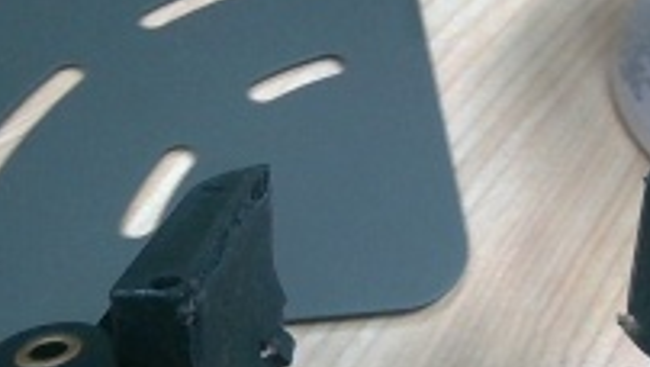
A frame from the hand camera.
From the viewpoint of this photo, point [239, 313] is 8 centimetres away.
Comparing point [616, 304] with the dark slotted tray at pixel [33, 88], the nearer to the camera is point [616, 304].
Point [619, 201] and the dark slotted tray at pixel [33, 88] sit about 14 centimetres from each other.
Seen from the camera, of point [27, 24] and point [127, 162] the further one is point [27, 24].
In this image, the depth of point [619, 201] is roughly 16 centimetres.
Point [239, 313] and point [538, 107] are 12 centimetres apart.
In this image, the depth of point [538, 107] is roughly 17 centimetres.
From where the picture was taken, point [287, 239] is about 15 centimetres away.
